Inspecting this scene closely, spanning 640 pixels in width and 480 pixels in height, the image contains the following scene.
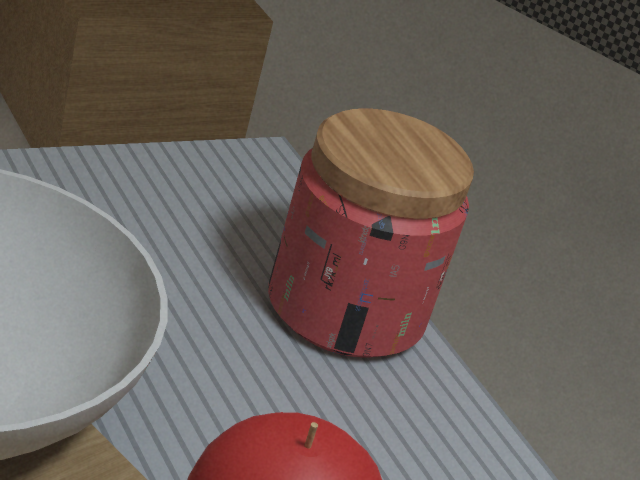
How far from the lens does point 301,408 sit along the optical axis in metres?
0.596

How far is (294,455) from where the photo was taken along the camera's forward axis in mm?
465

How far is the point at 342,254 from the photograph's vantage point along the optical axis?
0.600 meters

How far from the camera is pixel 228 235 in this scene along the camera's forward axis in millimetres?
695

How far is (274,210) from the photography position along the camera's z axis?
0.725 metres

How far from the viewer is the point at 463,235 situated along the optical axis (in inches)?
85.47

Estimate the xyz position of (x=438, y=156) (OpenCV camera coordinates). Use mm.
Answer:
(54, -38, 615)

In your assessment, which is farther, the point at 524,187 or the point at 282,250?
the point at 524,187

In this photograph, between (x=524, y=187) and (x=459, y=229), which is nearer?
(x=459, y=229)

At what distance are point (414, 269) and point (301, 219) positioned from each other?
0.185ft

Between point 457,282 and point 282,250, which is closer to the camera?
point 282,250

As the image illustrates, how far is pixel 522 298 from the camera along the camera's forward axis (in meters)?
2.060

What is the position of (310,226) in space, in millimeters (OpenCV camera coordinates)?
(-4, -6, 607)

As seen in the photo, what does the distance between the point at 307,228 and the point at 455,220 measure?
0.067m

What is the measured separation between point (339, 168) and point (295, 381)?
101mm

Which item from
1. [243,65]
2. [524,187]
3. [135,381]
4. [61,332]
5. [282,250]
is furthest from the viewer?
[524,187]

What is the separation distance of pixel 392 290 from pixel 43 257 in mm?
158

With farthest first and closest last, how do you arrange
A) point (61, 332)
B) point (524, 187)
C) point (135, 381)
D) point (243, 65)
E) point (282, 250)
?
point (524, 187)
point (243, 65)
point (282, 250)
point (61, 332)
point (135, 381)

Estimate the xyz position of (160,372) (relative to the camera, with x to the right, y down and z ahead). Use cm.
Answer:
(-7.1, 5.9, 59.3)

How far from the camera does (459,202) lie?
1.980 ft

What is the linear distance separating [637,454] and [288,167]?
118.5 cm

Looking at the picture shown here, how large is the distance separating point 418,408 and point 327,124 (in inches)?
5.40

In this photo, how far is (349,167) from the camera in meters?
0.587
